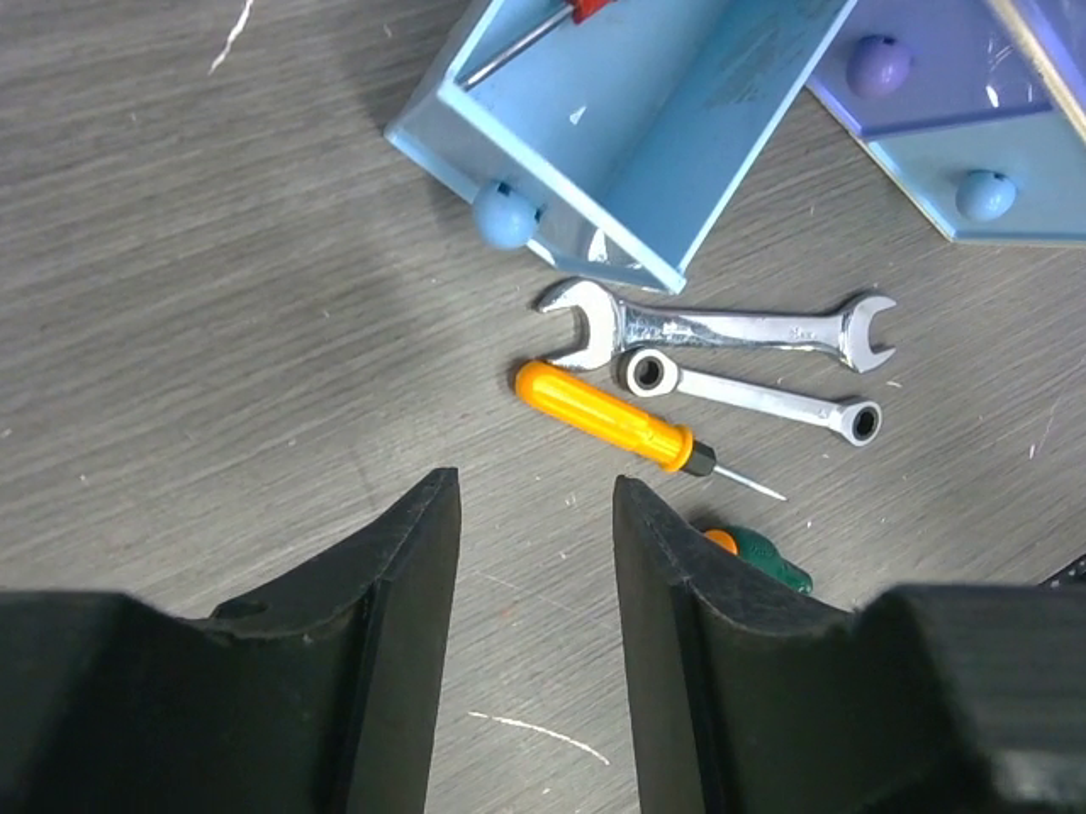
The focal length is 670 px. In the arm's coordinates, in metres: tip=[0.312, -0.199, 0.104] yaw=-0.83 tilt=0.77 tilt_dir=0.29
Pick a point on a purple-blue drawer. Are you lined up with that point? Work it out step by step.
Purple-blue drawer: pixel (906, 66)
Spot straight below the gripper: (436, 410)
Gap right in the picture ≈ 0.144 m
Gap up in the picture ≈ 0.114 m
Picture right, in the arm's axes = (cos(yaw), sin(yaw)) = (cos(-0.83), sin(-0.83)) = (0.675, -0.738)
Picture up, in the arm's axes = (-sin(yaw), cos(yaw)) = (0.738, 0.675)
Move = gap right * picture right + gap up * picture up = 0.144 * (0.675, -0.738) + 0.114 * (0.738, 0.675) = (0.181, -0.029) m
New position = tip + move = (0.312, -0.199) + (0.181, -0.029) = (0.493, -0.228) m
Distance to move = sqrt(0.181^2 + (-0.029)^2) = 0.183 m
Lined up (within 0.02 m)? 0.183 >= 0.02, so no
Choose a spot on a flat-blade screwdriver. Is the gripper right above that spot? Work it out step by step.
Flat-blade screwdriver: pixel (503, 60)
Spot straight below the gripper: (436, 410)
Gap right in the picture ≈ 0.021 m
Gap up in the picture ≈ 0.111 m
Picture right, in the arm's axes = (cos(yaw), sin(yaw)) = (cos(-0.83), sin(-0.83)) = (0.675, -0.738)
Picture up, in the arm's axes = (-sin(yaw), cos(yaw)) = (0.738, 0.675)
Move = gap right * picture right + gap up * picture up = 0.021 * (0.675, -0.738) + 0.111 * (0.738, 0.675) = (0.096, 0.059) m
New position = tip + move = (0.312, -0.199) + (0.096, 0.059) = (0.408, -0.140) m
Distance to move = sqrt(0.096^2 + 0.059^2) = 0.113 m
Lined up (within 0.02 m)? 0.113 >= 0.02, so no
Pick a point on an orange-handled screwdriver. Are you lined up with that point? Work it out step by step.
Orange-handled screwdriver: pixel (548, 389)
Spot straight below the gripper: (436, 410)
Gap right in the picture ≈ 0.036 m
Gap up in the picture ≈ 0.008 m
Picture right, in the arm's axes = (cos(yaw), sin(yaw)) = (cos(-0.83), sin(-0.83)) = (0.675, -0.738)
Picture up, in the arm's axes = (-sin(yaw), cos(yaw)) = (0.738, 0.675)
Move = gap right * picture right + gap up * picture up = 0.036 * (0.675, -0.738) + 0.008 * (0.738, 0.675) = (0.030, -0.021) m
New position = tip + move = (0.312, -0.199) + (0.030, -0.021) = (0.342, -0.220) m
Distance to move = sqrt(0.030^2 + (-0.021)^2) = 0.037 m
Lined up (within 0.02 m)? 0.037 >= 0.02, so no
